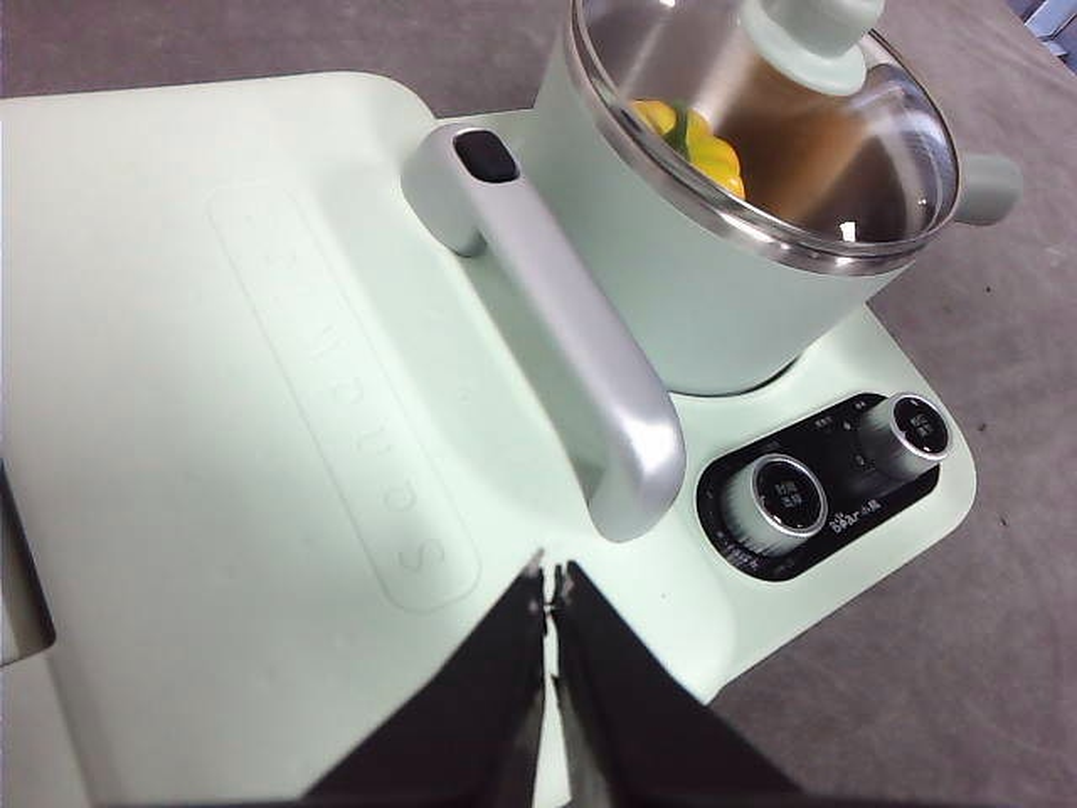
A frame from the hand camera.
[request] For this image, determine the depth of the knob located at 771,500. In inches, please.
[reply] 11.0 in
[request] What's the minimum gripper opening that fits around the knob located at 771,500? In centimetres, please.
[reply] 3.9 cm
